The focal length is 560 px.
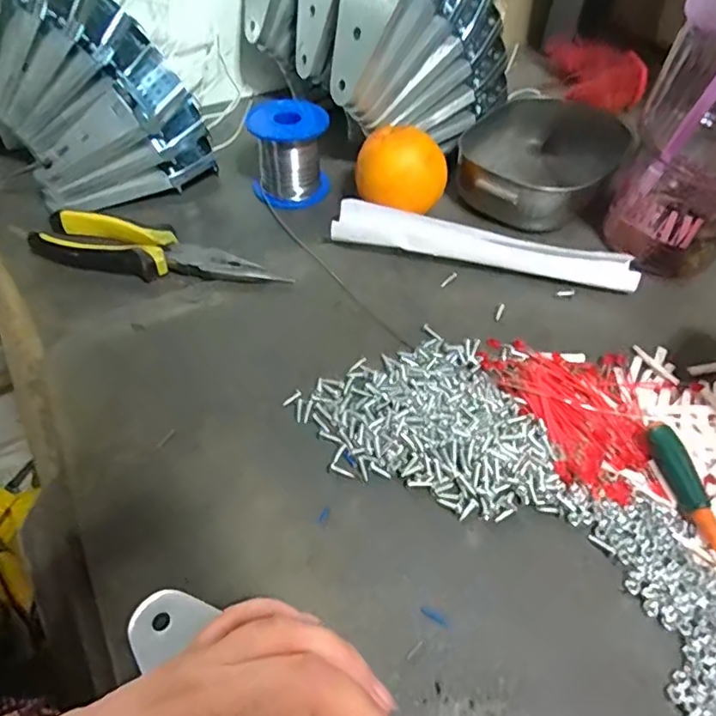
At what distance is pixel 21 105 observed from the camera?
452 millimetres

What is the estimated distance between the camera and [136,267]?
0.402 m

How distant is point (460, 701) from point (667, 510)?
0.148m

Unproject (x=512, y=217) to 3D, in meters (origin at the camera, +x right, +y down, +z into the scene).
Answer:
(0.125, -0.114, 0.459)

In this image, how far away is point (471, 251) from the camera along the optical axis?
0.425 meters

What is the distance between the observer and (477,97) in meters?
0.492

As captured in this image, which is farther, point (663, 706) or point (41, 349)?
point (41, 349)

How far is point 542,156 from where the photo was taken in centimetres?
54.6

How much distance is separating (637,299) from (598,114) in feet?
0.718

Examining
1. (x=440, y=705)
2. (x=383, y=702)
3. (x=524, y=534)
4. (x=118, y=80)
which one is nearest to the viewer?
(x=383, y=702)

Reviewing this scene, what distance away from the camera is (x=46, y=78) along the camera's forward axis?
448mm

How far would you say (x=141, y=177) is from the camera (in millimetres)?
455

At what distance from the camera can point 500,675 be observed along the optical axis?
0.250 m

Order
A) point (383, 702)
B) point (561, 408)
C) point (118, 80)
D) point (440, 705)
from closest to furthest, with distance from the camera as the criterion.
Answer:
point (383, 702)
point (440, 705)
point (561, 408)
point (118, 80)

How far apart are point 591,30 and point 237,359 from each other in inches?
24.31

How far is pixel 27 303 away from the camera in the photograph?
39.1cm

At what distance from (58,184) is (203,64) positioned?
21.0 centimetres

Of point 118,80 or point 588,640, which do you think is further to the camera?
point 118,80

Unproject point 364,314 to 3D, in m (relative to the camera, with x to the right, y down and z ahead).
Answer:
(0.004, -0.030, 0.393)

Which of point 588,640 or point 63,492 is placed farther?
point 63,492

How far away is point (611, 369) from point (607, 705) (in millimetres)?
195

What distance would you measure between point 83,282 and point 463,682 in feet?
1.146

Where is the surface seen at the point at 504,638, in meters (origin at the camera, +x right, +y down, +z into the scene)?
(0.068, 0.130, 0.261)
